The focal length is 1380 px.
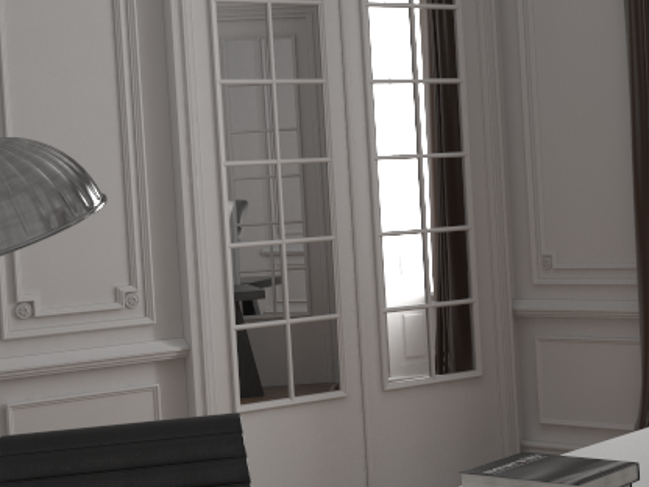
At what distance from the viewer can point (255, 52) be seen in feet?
18.9

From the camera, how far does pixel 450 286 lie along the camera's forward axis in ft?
20.3

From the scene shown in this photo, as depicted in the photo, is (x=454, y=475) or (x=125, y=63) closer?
(x=125, y=63)

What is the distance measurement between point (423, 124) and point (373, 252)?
62cm

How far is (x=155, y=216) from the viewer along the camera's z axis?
18.4ft

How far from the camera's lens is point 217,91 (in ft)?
18.6

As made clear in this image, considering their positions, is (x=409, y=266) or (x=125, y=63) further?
(x=409, y=266)

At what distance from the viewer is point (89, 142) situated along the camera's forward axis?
5.49 meters

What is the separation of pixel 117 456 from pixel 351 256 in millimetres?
3204

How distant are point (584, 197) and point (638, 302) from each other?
583 mm

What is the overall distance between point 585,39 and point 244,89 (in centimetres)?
154

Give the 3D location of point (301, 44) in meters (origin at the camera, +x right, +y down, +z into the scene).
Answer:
(-0.09, -0.84, 5.85)

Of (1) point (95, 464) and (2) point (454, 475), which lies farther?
(2) point (454, 475)

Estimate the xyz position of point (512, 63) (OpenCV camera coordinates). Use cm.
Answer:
(87, -84, 635)

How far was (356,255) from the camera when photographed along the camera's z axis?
19.6 feet

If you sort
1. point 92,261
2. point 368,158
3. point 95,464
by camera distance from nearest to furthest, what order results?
point 95,464, point 92,261, point 368,158

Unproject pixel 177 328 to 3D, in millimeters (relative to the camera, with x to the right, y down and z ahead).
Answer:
(-581, 339, 5659)

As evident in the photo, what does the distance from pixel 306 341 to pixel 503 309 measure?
3.27 feet

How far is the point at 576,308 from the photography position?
20.0 ft

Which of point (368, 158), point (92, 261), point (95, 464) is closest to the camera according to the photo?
point (95, 464)

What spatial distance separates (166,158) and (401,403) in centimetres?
149

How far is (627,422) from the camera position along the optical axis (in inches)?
236

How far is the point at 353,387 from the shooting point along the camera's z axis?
5971 mm
